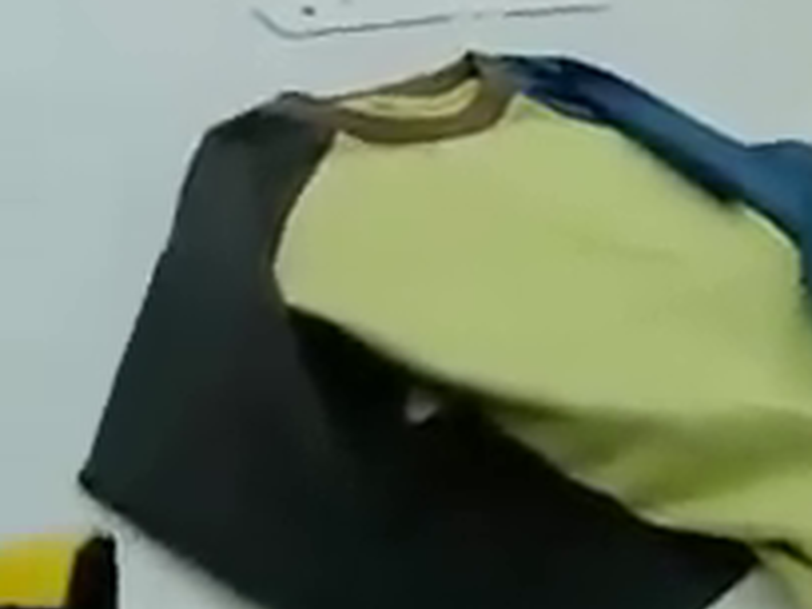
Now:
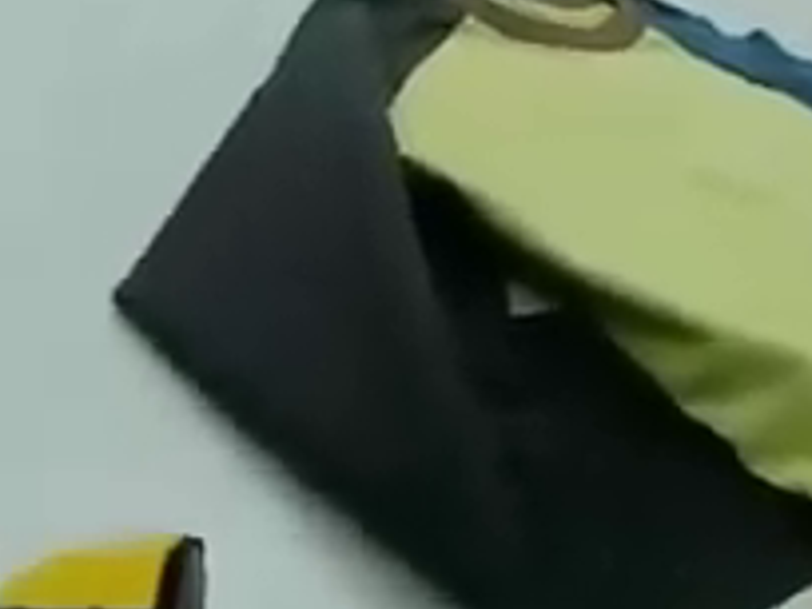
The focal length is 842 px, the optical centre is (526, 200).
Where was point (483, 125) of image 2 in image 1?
[360, 251]
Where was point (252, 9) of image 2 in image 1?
[148, 169]
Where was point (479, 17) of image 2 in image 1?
[349, 132]
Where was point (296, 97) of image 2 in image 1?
[195, 261]
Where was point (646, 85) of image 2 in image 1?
[510, 165]
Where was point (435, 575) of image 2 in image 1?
out of view
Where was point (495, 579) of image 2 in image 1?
out of view
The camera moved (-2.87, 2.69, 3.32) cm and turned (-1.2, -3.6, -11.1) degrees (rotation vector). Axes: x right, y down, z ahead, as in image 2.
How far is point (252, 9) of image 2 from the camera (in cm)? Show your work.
Match in image 1: (148, 169)
Lens distortion: too large to triangulate
Estimated depth ≈ 32.5 cm
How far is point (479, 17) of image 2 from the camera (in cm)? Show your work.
Match in image 1: (349, 132)
Lens distortion: small
Without the rotation = (349, 132) rotated by (1.2, 3.6, 11.1) degrees = (421, 88)
Disparity in y = 88 - 17 = 71 px
Pixels from centre = 88 - 200 = -112 px
Depth = (focal length * move down - pixels from centre * move ahead) / disparity = (842 * 2.69 - (-112) * 3.32) / 71 = (2264.98 - (-371.84)) / 71 = 2636.82 / 71 = 37.1 cm
